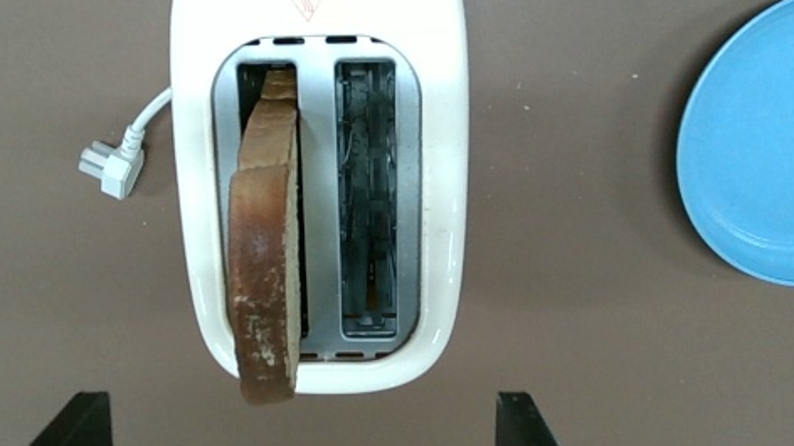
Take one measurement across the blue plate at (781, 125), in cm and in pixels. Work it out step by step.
True span ≈ 18.5 cm
Edge pixels: (778, 4), (778, 281)
Apparent span = 281 - 4 = 277 px
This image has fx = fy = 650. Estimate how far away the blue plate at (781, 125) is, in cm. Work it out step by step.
Depth = focal length · true span / apparent span = 650 · 18.5 / 277 = 43.4 cm
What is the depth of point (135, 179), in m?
0.451
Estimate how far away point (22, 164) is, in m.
0.461
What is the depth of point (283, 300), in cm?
22.3
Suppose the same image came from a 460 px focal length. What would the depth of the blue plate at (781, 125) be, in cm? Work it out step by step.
Depth = focal length · true span / apparent span = 460 · 18.5 / 277 = 30.7 cm
